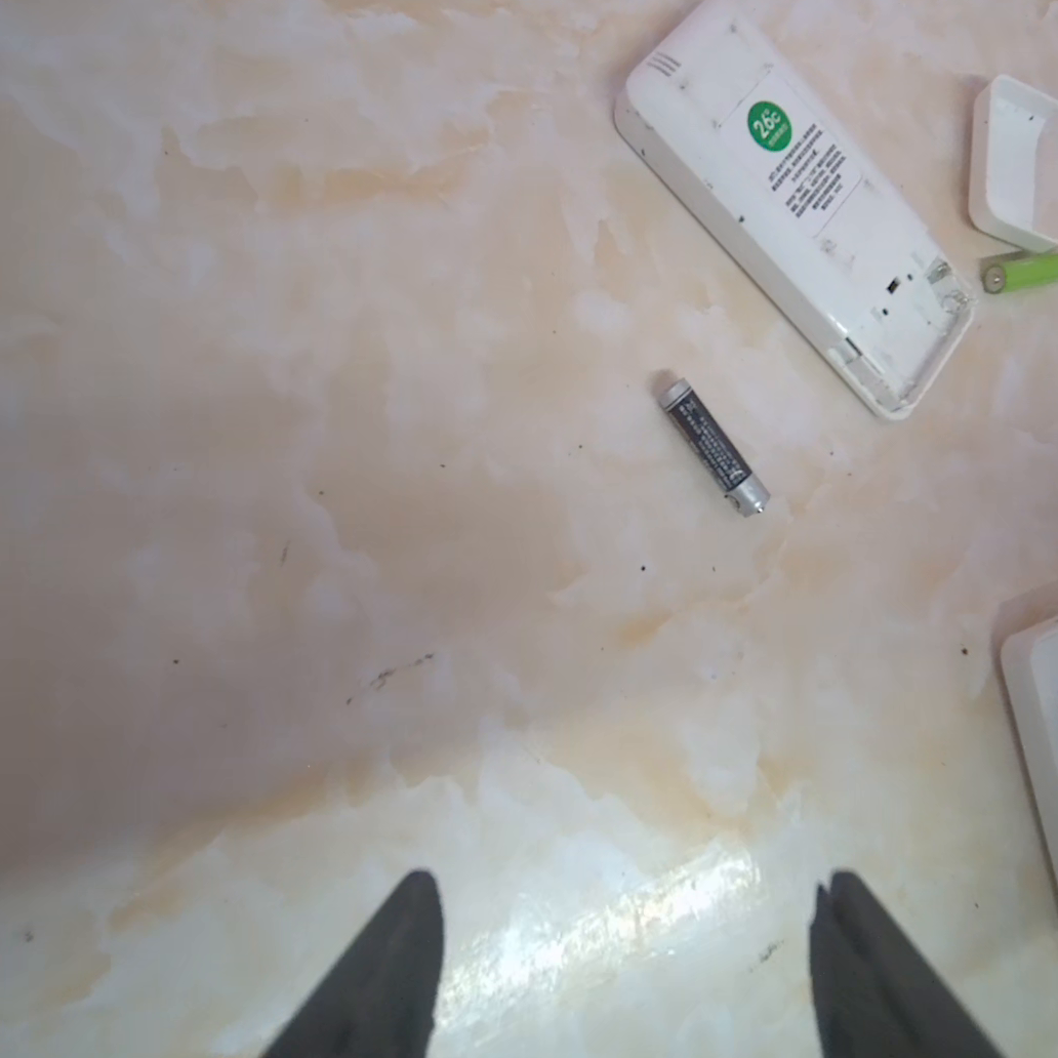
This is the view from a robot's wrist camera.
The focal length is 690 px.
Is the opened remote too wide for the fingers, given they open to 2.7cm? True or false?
true

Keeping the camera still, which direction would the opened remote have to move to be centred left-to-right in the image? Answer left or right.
left

